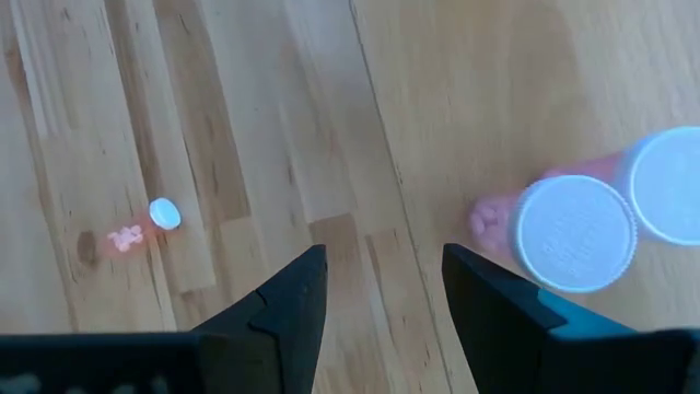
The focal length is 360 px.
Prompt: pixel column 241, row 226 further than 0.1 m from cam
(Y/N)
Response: Y

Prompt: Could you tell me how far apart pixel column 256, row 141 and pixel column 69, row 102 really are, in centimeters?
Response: 17.6 cm

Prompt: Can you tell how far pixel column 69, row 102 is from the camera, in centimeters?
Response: 31.2 cm

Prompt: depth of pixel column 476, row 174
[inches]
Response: 11.2 in

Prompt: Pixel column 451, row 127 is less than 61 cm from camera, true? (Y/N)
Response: Y

